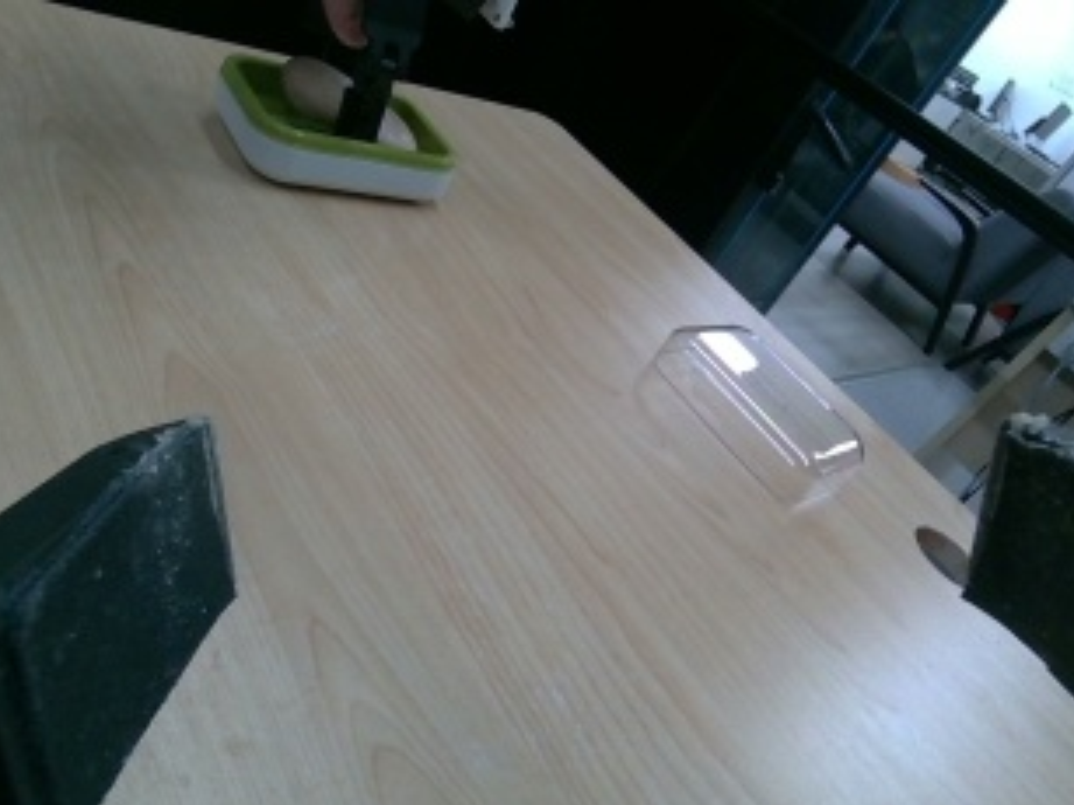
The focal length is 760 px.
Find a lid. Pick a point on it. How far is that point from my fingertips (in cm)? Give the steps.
Where the fingertips would meet: at (618, 463), depth: about 11.2 cm
Lid: at (753, 411), depth: about 44.7 cm
Ahead = object depth - fingertip depth = 44.7 - 11.2 = 33.5 cm
Right of the fingertips: about 10.6 cm
Down from the fingertips: about -1.1 cm
Straight-line distance = sqrt(ahead^2 + right^2 + down^2) = sqrt(33.5^2 + 10.6^2 + (-1.1)^2) = 35.2 cm
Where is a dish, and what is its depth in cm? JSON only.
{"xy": [334, 148], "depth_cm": 42.3}
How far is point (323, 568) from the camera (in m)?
0.256
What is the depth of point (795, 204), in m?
1.579
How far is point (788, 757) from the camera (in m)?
0.285
